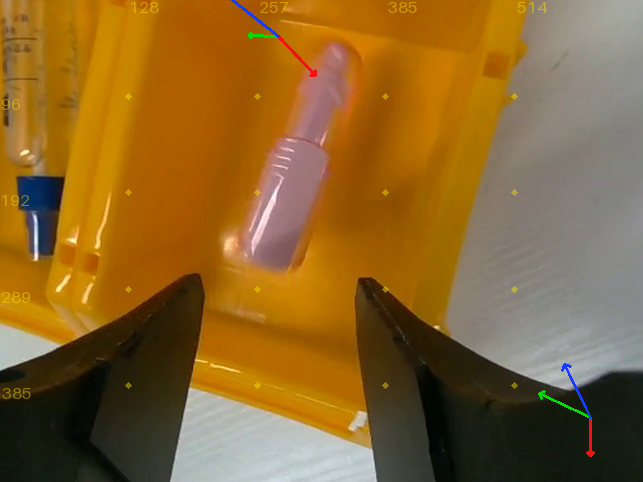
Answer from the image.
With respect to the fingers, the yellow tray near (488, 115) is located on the right.
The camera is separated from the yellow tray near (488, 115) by 14.5 cm.
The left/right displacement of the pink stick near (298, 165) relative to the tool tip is 0.6 cm to the right.
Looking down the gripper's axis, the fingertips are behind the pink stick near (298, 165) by 5.5 cm.
